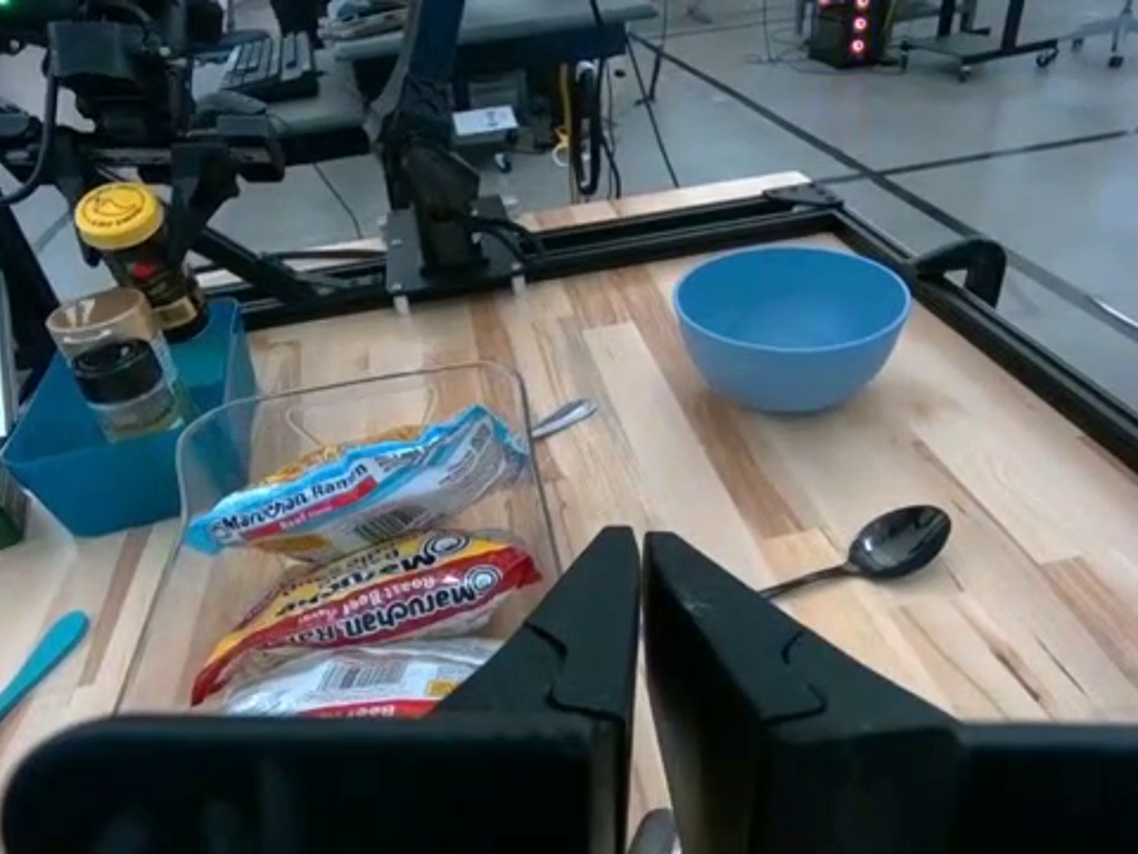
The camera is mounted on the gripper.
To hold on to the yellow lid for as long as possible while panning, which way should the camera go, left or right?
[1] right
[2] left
2
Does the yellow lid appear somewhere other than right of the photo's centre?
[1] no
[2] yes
2
